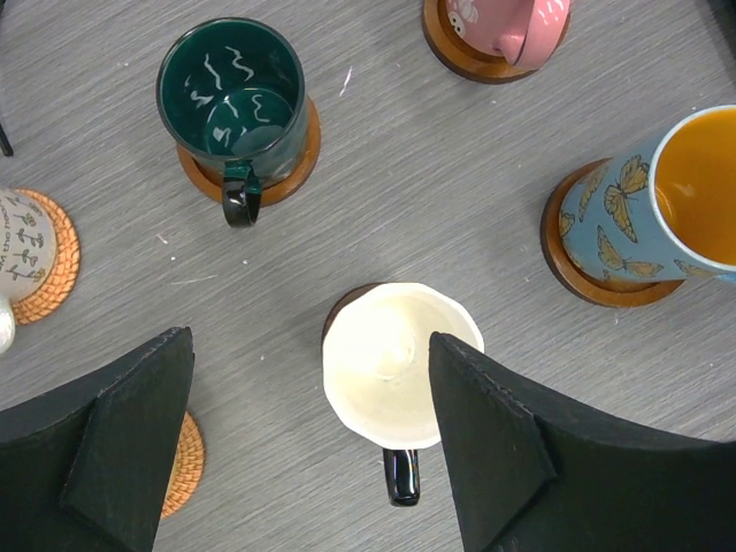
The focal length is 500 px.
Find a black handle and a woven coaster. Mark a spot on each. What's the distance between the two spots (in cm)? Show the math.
Black handle: at (400, 459), depth ≈ 25.6 cm
Woven coaster: at (190, 453), depth ≈ 36.2 cm
Offset in the image plane ≈ 14.0 cm
Depth offset = 36.2 - 25.6 = 10.6 cm
Straight-line distance = √(offset in the image plane² + depth offset²) = √(14.0² + 10.6²) = 17.6 cm
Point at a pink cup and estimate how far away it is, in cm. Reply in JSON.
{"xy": [512, 29], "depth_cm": 32.6}
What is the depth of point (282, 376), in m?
0.37
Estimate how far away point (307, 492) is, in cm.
36.4
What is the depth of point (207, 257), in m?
0.38
